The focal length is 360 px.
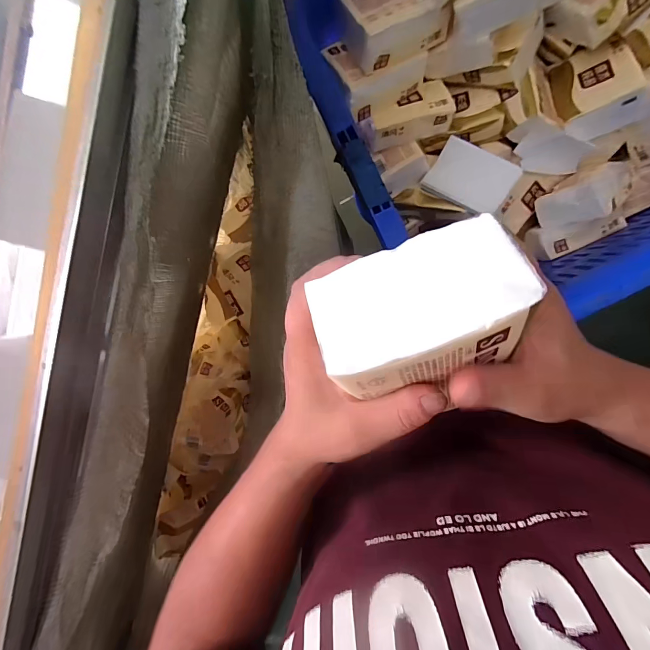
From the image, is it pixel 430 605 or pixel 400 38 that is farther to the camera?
pixel 400 38

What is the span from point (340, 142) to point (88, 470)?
40.3cm

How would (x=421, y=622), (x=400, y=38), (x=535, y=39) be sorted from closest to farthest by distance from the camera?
(x=421, y=622), (x=400, y=38), (x=535, y=39)

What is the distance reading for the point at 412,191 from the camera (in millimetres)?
570

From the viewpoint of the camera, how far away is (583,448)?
21.3 centimetres

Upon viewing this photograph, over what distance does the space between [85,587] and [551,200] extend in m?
0.724

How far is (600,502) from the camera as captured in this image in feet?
0.570

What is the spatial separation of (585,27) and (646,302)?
90.2 cm

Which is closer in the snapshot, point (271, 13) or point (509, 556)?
point (509, 556)

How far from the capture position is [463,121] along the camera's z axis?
536mm

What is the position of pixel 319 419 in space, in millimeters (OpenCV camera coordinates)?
(-3, 49, 185)

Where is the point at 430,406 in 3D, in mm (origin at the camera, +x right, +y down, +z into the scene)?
(48, 37, 164)

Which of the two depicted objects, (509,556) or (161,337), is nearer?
(509,556)

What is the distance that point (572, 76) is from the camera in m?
0.518

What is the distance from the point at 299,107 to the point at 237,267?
193 mm

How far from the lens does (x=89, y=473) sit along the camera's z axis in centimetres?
30.0

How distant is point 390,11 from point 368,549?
0.545 m

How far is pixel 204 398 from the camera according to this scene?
53.4 cm

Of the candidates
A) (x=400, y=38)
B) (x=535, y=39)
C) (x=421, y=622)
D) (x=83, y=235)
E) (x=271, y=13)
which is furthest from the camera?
(x=535, y=39)

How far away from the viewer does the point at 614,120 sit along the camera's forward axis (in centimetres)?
49.5

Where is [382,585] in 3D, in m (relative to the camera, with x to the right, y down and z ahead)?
(0.026, 0.118, 0.163)

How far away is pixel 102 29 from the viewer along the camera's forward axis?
23.5 cm
